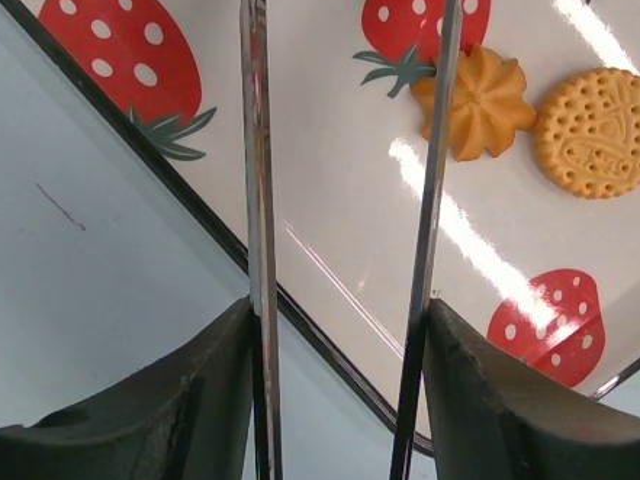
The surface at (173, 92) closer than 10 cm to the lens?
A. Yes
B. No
B
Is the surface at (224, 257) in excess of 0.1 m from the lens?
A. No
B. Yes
B
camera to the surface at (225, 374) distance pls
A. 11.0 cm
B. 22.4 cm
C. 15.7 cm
A
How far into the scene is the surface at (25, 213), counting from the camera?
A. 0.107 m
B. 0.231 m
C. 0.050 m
B
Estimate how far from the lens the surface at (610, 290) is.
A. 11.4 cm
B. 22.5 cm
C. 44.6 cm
B
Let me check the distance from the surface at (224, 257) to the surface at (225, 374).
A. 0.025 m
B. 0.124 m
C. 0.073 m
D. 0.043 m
B
